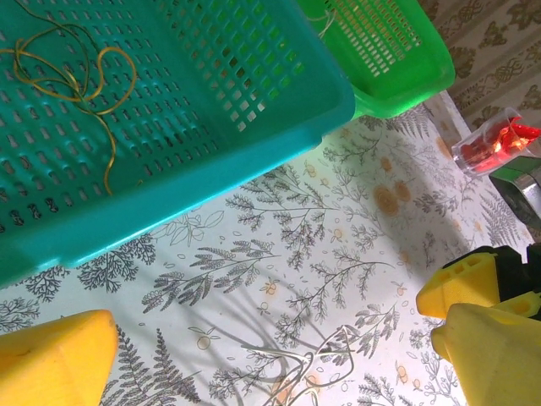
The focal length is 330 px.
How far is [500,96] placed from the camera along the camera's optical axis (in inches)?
24.19

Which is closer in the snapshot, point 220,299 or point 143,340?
point 143,340

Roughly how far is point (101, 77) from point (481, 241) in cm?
49.4

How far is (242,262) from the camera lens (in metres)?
0.248

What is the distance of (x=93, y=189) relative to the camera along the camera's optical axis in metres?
0.208

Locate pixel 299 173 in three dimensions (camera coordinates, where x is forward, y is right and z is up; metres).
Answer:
(0.319, 0.025, 0.029)

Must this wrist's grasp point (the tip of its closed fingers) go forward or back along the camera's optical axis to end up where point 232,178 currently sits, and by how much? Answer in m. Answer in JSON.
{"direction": "forward", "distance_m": 0.048}

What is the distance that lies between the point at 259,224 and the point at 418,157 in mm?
295

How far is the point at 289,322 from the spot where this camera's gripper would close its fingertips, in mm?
165

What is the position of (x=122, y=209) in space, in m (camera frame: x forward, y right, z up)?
(0.111, -0.051, -0.002)

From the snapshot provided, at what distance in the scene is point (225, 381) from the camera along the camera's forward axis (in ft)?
0.681

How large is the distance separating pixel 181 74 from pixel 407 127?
0.336 meters

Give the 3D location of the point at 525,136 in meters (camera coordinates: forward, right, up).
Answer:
(0.487, 0.376, 0.100)

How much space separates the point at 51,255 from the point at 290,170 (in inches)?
9.36

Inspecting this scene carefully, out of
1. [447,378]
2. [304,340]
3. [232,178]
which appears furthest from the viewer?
[447,378]

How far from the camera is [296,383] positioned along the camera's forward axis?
9.15 inches

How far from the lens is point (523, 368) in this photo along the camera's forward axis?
0.213ft

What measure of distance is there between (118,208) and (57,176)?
0.122 m

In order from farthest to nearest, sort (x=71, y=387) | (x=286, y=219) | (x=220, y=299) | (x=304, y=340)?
(x=286, y=219), (x=304, y=340), (x=220, y=299), (x=71, y=387)

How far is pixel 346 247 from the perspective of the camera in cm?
31.2

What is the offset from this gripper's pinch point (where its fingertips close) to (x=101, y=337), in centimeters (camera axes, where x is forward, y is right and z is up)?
(-0.6, -4.8, -0.2)

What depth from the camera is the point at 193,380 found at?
0.651 feet

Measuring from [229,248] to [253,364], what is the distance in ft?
0.267

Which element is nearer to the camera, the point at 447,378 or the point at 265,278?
the point at 265,278

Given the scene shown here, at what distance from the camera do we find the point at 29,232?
0.095 m

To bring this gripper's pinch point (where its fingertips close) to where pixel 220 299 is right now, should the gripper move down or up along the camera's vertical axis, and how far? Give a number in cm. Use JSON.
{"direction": "down", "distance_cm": 3.2}

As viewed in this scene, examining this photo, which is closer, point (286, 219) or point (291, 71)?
point (291, 71)
